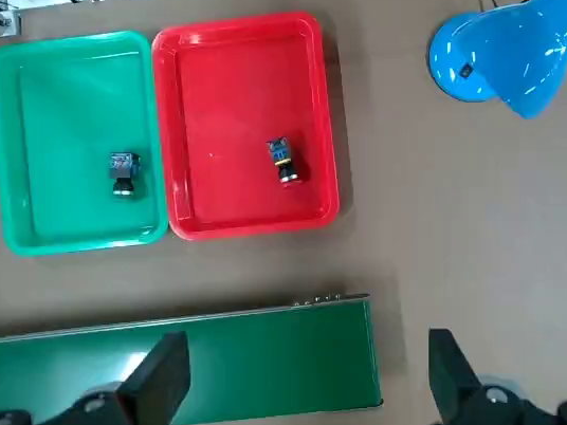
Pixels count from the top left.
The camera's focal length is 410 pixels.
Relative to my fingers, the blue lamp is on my right.
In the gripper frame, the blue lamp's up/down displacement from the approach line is 147 millimetres up.
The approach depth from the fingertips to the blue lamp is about 205 millimetres.
